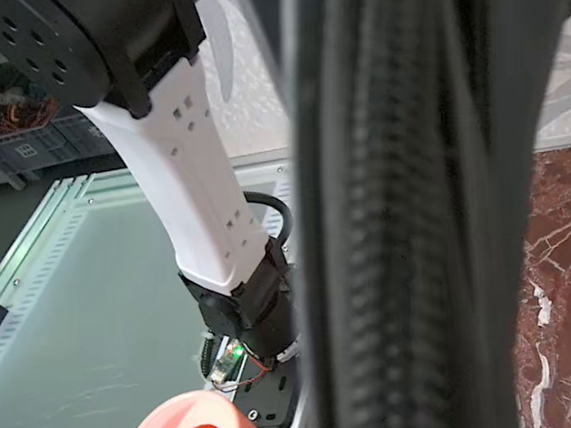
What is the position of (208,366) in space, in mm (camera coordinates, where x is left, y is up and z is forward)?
(77, -154, 624)

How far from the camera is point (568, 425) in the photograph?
1.330 ft

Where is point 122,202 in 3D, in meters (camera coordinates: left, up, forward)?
(0.231, 0.008, 0.971)

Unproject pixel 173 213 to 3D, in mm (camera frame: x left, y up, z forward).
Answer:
(74, -3, 448)

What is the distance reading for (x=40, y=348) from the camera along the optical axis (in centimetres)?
81.6

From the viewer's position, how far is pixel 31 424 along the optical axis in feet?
2.383

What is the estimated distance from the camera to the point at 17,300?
2.998ft

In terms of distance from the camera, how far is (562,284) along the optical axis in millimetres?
496

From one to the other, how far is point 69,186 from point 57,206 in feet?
0.145

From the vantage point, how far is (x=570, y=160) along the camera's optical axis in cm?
59.5

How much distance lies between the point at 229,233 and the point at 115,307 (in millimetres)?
381

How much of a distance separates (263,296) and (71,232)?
1.755 feet

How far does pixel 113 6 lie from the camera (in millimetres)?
328

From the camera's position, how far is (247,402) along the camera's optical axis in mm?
574

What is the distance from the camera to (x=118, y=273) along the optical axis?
851 millimetres
